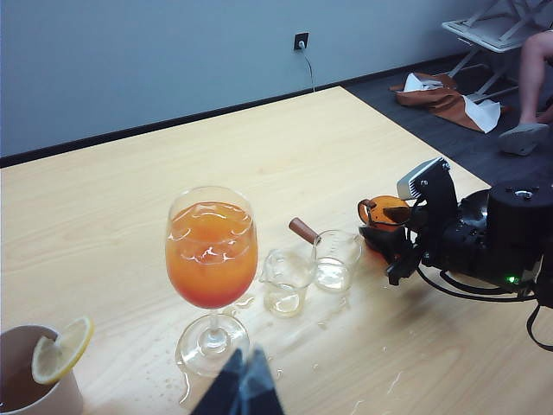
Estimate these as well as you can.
the cup seen at 337,248 how wide
Measure in inches.

2.3 inches

